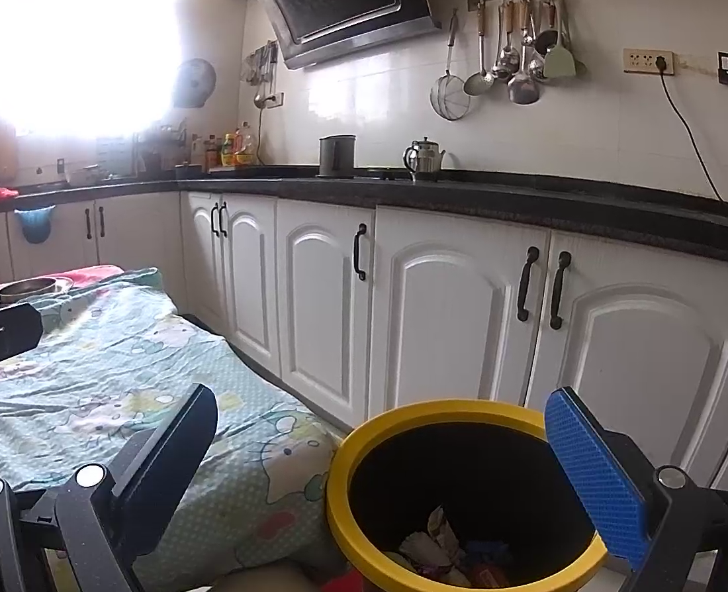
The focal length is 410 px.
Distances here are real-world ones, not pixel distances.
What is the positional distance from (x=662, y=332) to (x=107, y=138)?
95.18 inches

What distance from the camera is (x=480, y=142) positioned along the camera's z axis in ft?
4.018

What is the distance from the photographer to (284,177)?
1426 millimetres

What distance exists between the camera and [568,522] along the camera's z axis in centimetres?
33.8

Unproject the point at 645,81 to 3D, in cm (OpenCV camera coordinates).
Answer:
(76.3, -57.6, 79.2)

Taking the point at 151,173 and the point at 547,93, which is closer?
the point at 547,93

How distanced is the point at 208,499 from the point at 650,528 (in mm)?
265

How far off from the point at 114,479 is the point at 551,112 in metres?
1.276

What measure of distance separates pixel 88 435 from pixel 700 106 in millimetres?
1332

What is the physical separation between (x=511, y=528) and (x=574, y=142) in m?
1.027

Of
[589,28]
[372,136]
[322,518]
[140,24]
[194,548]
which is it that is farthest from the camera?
[140,24]

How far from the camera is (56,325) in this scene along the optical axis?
46.4cm

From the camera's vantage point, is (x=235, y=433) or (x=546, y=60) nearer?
(x=235, y=433)

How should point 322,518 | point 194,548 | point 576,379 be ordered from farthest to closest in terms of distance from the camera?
point 576,379 → point 322,518 → point 194,548

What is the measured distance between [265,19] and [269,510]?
2.532 meters

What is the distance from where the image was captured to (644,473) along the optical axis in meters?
0.066

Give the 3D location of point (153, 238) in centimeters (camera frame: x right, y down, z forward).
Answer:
(-94.3, -24.6, 162.8)

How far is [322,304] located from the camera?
3.459ft

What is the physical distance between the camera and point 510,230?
0.642m

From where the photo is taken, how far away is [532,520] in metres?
0.394

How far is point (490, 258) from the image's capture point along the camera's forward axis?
26.84 inches

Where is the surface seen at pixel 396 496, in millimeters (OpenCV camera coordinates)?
(35, 232, 428)

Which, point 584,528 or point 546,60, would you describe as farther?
point 546,60
